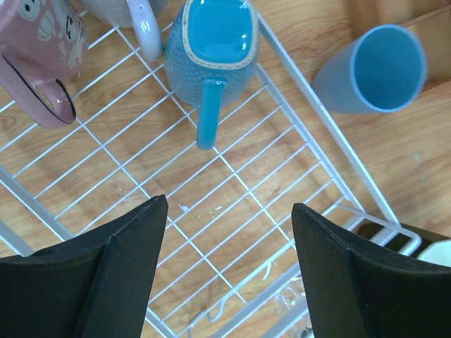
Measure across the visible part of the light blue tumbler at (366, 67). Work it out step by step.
Real size ≈ 7.6 cm
Opposite edges: (350, 44), (398, 110)
Size in the image = √((398 − 350)² + (110 − 44)²) = 82 px
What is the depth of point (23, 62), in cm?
18.4
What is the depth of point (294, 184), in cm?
35.9
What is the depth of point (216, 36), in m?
0.178
